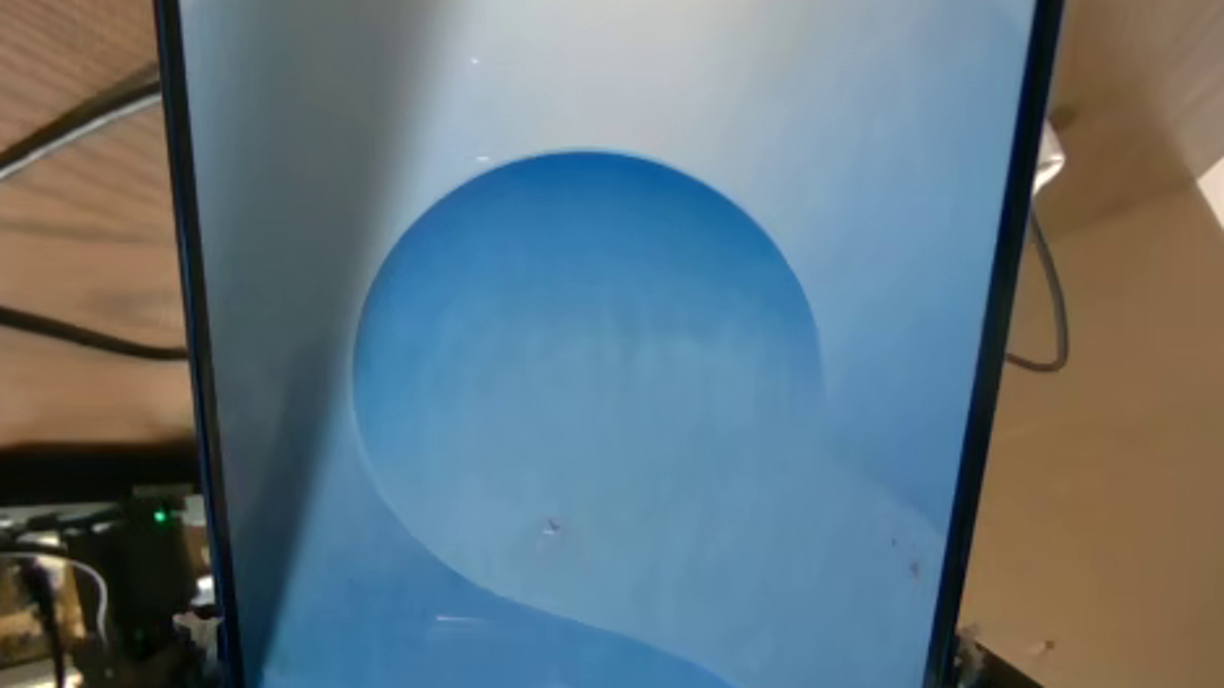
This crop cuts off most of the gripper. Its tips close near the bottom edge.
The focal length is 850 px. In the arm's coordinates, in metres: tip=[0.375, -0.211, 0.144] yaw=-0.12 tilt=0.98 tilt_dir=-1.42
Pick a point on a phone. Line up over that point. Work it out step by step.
Phone: at (605, 153)
Spot straight below the gripper: (576, 680)
Error right in the image ≈ 0.020 m
Error up in the image ≈ 0.034 m
Image right, in the arm's axes = (cos(yaw), sin(yaw)) = (cos(-0.12), sin(-0.12)) = (0.993, -0.120)
Image up, in the arm's axes = (-sin(yaw), cos(yaw)) = (0.120, 0.993)
Move = error right × image right + error up × image up = 0.020 × (0.993, -0.120) + 0.034 × (0.120, 0.993) = (0.024, 0.031) m
Target = tip + move = (0.375, -0.211) + (0.024, 0.031) = (0.399, -0.180) m
Distance to move = √(0.024² + 0.031²) = 0.039 m
Lined up before moving (within 0.02 m)? 0.039 ≥ 0.02, so no
